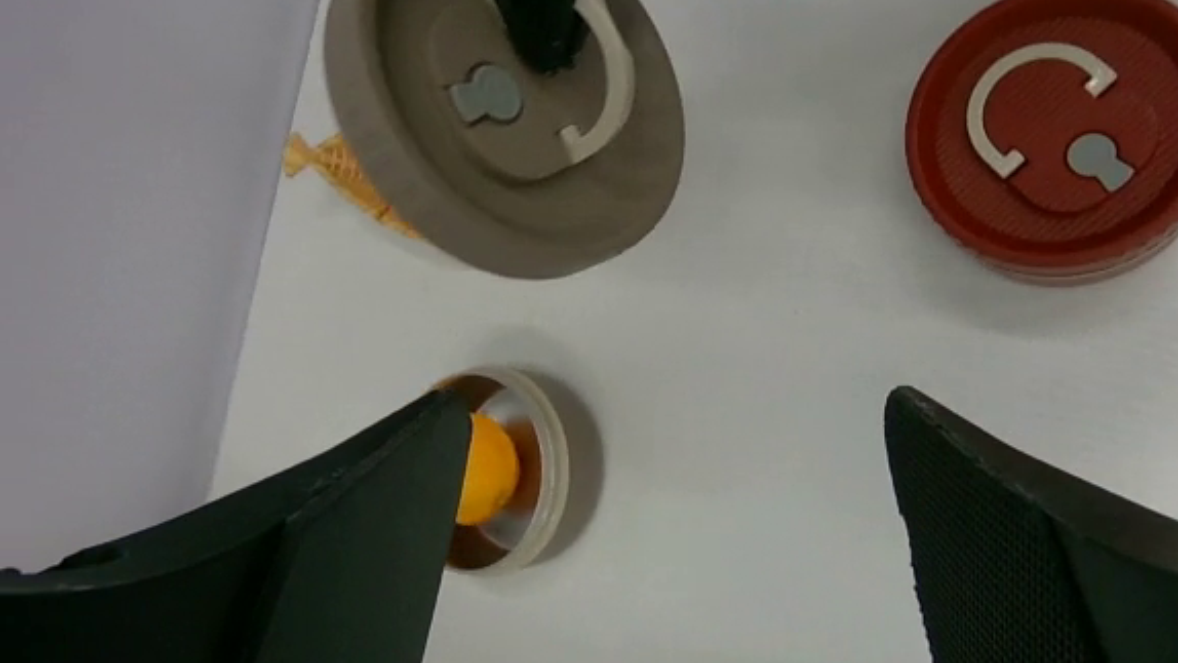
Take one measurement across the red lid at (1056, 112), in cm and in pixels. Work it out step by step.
Actual size ≈ 11.4 cm
Opposite edges: (968, 24), (1177, 233)
Size in the image = √((1177 − 968)² + (233 − 24)²) = 296 px
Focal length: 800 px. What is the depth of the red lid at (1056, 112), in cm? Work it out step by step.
Distance = focal length × actual size / size in the image = 800 × 11.4 / 296 = 30.8 cm
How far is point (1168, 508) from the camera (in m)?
0.325
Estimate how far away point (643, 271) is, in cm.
46.3
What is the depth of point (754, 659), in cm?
40.2
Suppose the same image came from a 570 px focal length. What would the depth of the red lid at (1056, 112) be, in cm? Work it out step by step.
Distance = focal length × actual size / size in the image = 570 × 11.4 / 296 = 22.0 cm
